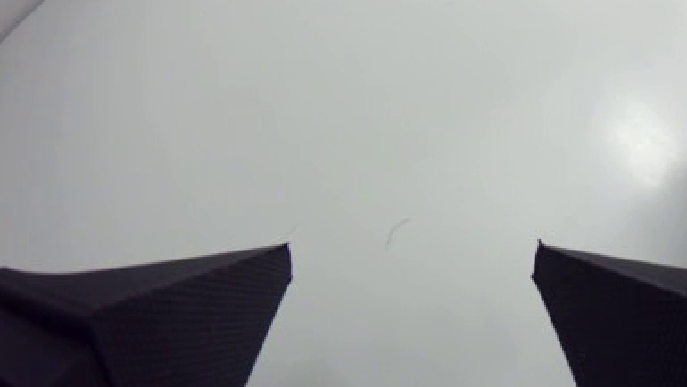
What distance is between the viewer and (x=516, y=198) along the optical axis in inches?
8.80

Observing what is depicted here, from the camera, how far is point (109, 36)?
370mm

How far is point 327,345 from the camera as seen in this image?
0.225 meters

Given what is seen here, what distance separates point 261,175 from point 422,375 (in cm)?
16.0

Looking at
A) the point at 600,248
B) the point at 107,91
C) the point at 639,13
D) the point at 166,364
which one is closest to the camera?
the point at 166,364

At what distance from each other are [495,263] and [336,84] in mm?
160

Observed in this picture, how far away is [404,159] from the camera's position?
0.248 metres

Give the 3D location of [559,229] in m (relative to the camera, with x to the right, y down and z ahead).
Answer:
(0.124, 0.023, 0.212)

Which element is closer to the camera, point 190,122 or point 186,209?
point 186,209

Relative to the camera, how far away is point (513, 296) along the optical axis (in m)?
0.208

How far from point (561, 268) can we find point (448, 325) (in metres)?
0.134

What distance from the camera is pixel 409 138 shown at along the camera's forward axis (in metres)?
0.252

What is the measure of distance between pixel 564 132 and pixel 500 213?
0.069 m

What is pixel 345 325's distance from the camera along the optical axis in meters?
0.226

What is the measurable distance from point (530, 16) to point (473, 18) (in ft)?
0.147

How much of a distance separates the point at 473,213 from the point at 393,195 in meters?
0.049

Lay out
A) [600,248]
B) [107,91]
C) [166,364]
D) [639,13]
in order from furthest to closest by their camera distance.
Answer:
[107,91] → [639,13] → [600,248] → [166,364]

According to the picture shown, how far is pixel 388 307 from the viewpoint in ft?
0.735

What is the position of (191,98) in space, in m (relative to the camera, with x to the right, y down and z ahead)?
(-0.125, -0.072, 0.306)

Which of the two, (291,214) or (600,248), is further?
(291,214)

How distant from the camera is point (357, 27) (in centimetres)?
28.9

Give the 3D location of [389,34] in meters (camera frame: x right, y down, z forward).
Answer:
(0.032, -0.116, 0.280)

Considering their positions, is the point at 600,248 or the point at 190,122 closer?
the point at 600,248
